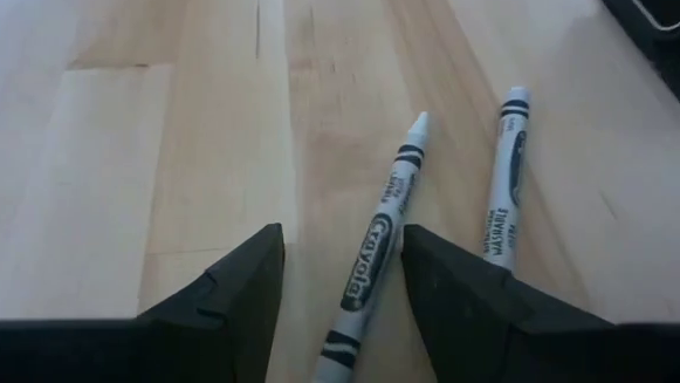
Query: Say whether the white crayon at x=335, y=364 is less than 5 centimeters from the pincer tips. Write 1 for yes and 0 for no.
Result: 1
